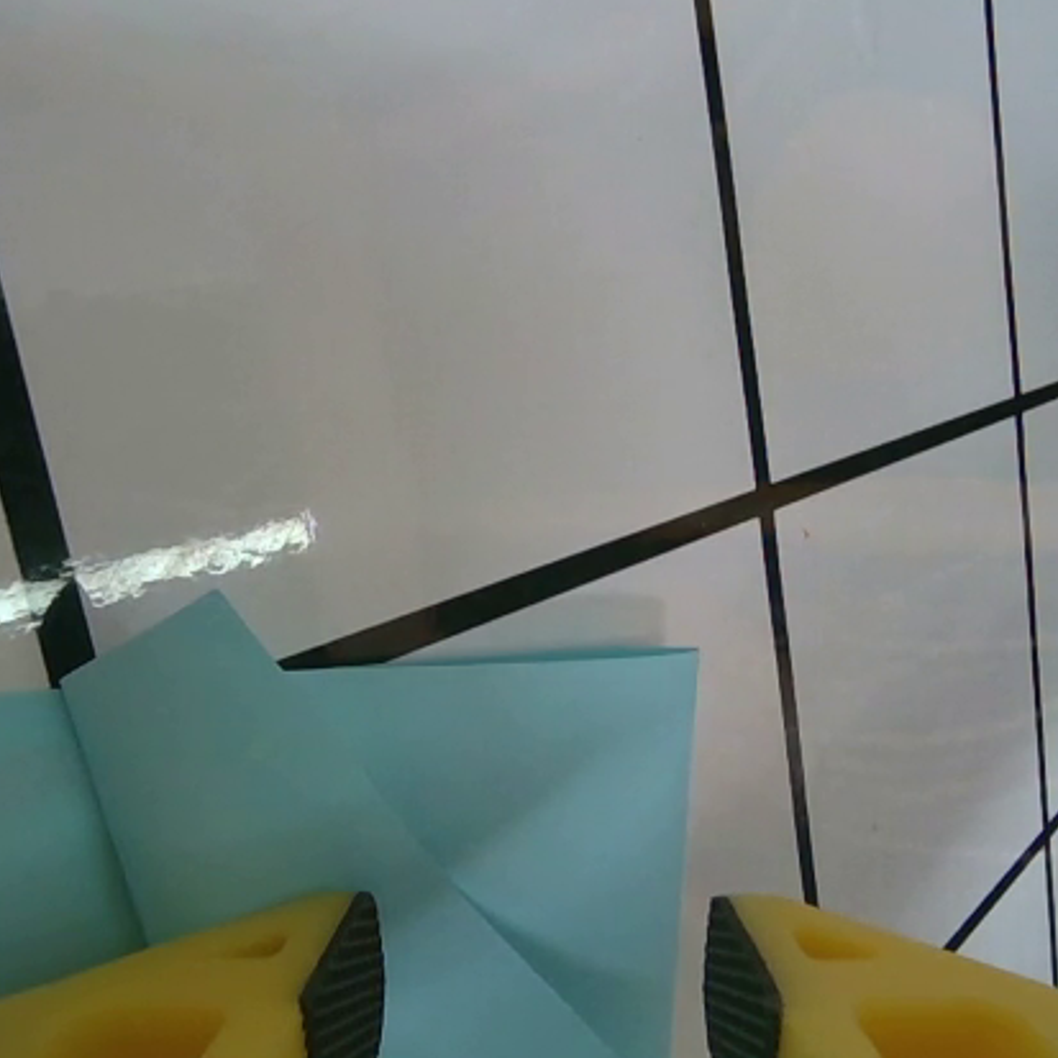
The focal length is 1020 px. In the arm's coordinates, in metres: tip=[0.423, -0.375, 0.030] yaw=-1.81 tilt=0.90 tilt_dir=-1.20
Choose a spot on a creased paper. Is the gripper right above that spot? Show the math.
Creased paper: pixel (482, 769)
Going straight down, the gripper lands at: (428, 898)
Offset right in the picture ≈ 0.008 m
Offset up in the picture ≈ 0.012 m
Picture right, in the arm's axes = (cos(yaw), sin(yaw)) = (cos(-1.81), sin(-1.81)) = (-0.237, -0.972)
Picture up, in the arm's axes = (-sin(yaw), cos(yaw)) = (0.972, -0.237)
Move = offset right × picture right + offset up × picture up = 0.008 × (-0.237, -0.972) + 0.012 × (0.972, -0.237) = (0.010, -0.011) m
Goal = tip + move = (0.423, -0.375) + (0.010, -0.011) = (0.433, -0.386) m
Distance to move = √(0.010² + (-0.011)²) = 0.015 m
Lined up (within 0.02 m)? 0.015 < 0.02, so yes
